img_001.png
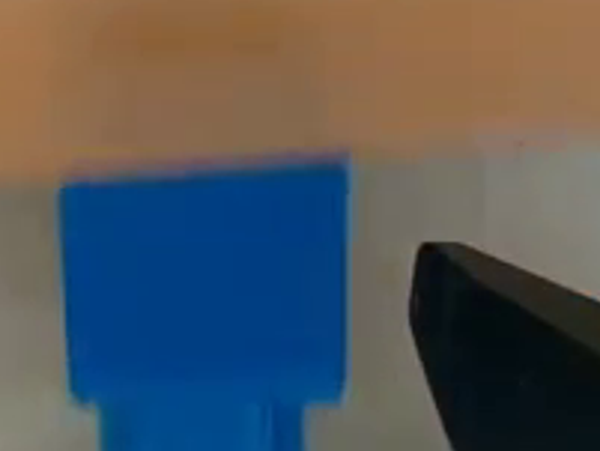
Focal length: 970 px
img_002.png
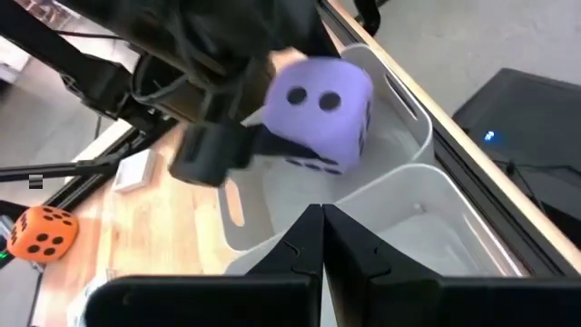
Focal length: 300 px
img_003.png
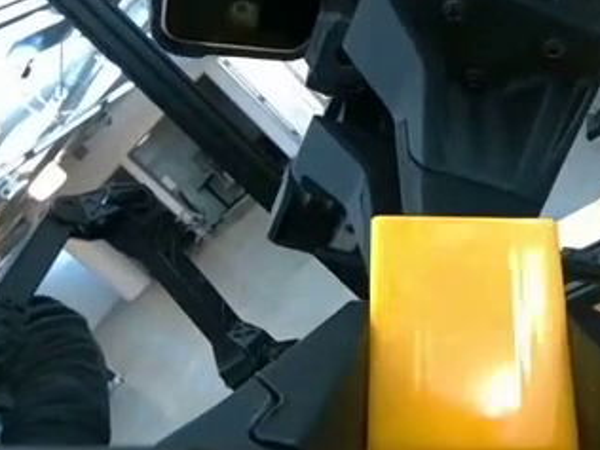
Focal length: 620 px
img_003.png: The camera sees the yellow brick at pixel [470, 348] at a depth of 9.1 cm.
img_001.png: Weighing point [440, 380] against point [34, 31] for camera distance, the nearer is point [440, 380].
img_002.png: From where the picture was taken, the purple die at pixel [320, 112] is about 22.0 cm away.
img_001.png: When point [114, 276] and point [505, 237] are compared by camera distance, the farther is point [505, 237].
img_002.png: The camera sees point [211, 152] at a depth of 15.9 cm.
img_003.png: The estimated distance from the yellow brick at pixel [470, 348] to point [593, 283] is 54.4 cm.
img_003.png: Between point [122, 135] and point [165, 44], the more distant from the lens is point [122, 135].
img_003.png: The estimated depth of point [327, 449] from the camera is 6.9 cm.
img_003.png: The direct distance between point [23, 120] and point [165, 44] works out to 410.0 cm.
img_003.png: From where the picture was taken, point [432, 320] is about 9.3 cm away.
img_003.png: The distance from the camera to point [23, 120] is 392.6 cm.
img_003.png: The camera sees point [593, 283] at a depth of 56.5 cm.
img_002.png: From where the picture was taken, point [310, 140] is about 21.6 cm away.
